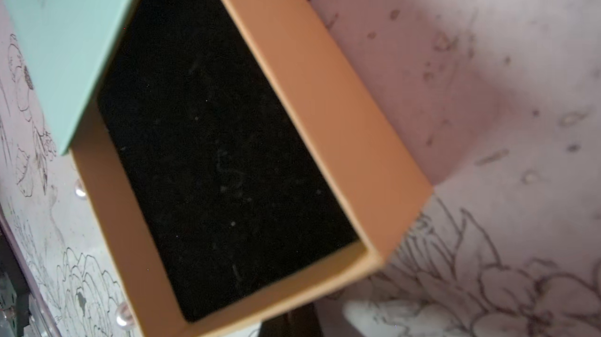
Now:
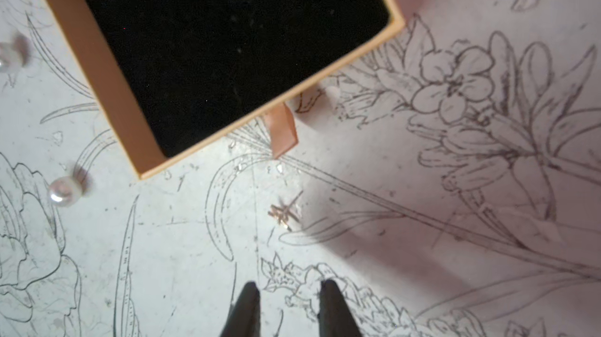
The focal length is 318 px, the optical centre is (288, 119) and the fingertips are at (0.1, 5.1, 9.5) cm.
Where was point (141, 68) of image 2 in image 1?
[161, 229]
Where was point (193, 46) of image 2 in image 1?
[196, 211]
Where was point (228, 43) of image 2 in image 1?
[223, 214]
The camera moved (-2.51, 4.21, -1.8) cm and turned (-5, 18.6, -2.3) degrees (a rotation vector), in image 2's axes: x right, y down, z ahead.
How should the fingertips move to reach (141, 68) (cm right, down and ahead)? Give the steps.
Same point in image 1: (161, 229)
Lens distortion: small
Without the rotation = (161, 229) rotated by (5, -18.6, 2.3) degrees = (19, 210)
Shift in y = 210 - 68 = 142 px
Pixels from centre = 210 - 119 = 91 px
Depth = (focal length · move down - pixels from centre · move ahead) / shift = (318 · 4.21 - 91 · (-1.8)) / 142 = (1338.78 - (-163.8)) / 142 = 1502.58 / 142 = 10.6 cm
Right of the camera = (x - centre x) · depth / focal length = (141 - 288) · 10.6 / 318 = -4.9 cm
Down from the camera = (y - centre y) · depth / focal length = (68 - 119) · 10.6 / 318 = -1.7 cm
Offset = (right, down, depth) - fingertips = (-4.9, -1.7, 10.6) - (0.1, 5.1, 9.5) = (-5.0, -6.8, 1.1) cm
If I closed now, would that point be between the fingertips? no
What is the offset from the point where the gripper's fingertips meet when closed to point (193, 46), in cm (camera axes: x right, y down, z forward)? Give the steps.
Same point in image 1: (196, 211)
Lens distortion: small
Without the rotation = (196, 211) rotated by (5, -18.6, 2.3) degrees = (68, 188)
Shift in y = 188 - 46 = 142 px
Pixels from centre = 188 - 119 = 69 px
Depth = (focal length · move down - pixels from centre · move ahead) / shift = (318 · 4.21 - 69 · (-1.8)) / 142 = (1338.78 - (-124.2)) / 142 = 1462.98 / 142 = 10.3 cm
Right of the camera ≈ -3.1 cm
Down from the camera ≈ -2.2 cm
Offset = (right, down, depth) - fingertips = (-3.1, -2.2, 10.3) - (0.1, 5.1, 9.5) = (-3.2, -7.3, 0.8) cm
If I closed now, would that point be between the fingertips? no
